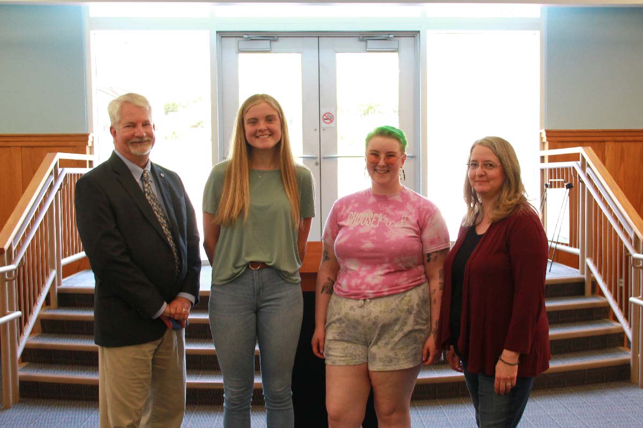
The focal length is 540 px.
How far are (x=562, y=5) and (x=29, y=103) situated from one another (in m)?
5.21

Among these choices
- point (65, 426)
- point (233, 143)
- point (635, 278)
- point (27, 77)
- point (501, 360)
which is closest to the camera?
point (501, 360)

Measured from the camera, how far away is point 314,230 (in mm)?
5742

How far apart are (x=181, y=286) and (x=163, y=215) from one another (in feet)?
0.91

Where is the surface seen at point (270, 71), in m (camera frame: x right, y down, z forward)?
(-0.53, -1.49, 5.62)

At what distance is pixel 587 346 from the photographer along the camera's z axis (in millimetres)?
4094

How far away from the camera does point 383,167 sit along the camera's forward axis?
193 centimetres

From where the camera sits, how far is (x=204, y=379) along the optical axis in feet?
11.8

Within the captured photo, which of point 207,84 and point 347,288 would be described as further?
point 207,84

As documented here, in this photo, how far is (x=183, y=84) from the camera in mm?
5750

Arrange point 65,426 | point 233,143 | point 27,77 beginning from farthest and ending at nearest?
point 27,77 → point 65,426 → point 233,143

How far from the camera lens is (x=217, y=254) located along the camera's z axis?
198 cm

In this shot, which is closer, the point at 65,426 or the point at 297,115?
the point at 65,426

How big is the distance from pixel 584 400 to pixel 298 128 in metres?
3.60

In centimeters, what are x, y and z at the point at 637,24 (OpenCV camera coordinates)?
(324, -194, 551)

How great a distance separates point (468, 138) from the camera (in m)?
6.07

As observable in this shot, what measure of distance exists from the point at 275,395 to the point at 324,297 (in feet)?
1.30

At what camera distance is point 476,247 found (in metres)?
1.78

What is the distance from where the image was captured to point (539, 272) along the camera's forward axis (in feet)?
5.44

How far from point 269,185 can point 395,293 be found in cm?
60

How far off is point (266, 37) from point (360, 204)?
404 cm

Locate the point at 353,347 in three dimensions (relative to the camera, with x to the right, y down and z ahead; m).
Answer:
(0.11, 0.47, 1.90)

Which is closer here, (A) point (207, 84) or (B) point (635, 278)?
(B) point (635, 278)
